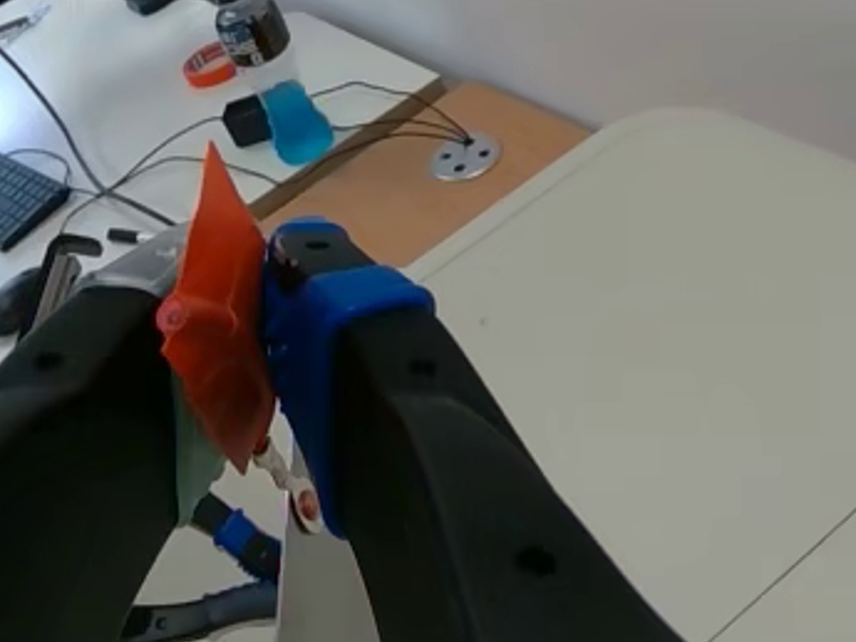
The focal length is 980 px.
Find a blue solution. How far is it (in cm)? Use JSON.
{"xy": [303, 137], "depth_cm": 108.4}
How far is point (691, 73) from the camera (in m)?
0.804
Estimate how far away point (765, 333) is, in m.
0.462
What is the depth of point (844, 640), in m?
0.351
